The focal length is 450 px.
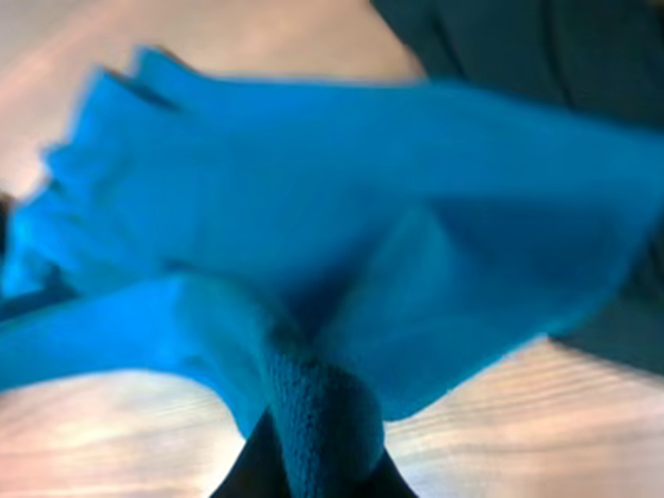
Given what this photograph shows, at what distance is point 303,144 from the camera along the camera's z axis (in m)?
0.46

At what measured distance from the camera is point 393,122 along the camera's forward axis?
0.41m

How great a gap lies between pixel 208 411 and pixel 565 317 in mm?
390

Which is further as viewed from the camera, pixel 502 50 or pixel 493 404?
pixel 493 404

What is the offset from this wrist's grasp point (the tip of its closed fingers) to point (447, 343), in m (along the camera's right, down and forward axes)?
(0.105, 0.049, 0.306)

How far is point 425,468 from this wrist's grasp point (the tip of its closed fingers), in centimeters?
38.9

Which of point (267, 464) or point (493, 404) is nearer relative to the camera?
point (267, 464)

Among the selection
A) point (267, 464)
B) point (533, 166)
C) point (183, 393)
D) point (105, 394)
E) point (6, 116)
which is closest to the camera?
point (267, 464)

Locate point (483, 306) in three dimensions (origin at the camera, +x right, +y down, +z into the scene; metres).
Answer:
(0.129, 0.049, 0.386)

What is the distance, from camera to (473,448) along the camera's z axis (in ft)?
1.36

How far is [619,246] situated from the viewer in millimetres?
352

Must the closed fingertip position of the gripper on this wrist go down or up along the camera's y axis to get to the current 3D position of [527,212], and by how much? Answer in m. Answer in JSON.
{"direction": "up", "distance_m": 0.065}

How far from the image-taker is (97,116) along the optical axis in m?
0.55

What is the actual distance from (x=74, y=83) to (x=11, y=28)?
0.294ft

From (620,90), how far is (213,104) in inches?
15.14

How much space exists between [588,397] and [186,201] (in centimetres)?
44.8

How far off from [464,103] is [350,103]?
0.359 feet

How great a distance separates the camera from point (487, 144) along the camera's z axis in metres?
0.38

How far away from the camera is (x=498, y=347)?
39.5 cm

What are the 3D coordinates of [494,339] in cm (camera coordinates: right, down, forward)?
(14.1, 7.9, 39.3)

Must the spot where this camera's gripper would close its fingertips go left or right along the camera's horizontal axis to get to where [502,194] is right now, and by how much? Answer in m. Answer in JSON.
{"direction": "right", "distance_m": 0.146}

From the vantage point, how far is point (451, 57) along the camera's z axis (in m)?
0.39

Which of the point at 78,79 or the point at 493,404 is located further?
the point at 78,79

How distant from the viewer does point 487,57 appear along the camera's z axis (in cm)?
37.2

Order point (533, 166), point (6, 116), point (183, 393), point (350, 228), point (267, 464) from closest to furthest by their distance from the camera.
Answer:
1. point (267, 464)
2. point (533, 166)
3. point (350, 228)
4. point (183, 393)
5. point (6, 116)

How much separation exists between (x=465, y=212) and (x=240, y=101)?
269 millimetres

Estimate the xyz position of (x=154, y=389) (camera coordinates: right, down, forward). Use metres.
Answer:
(-0.220, 0.174, 0.548)
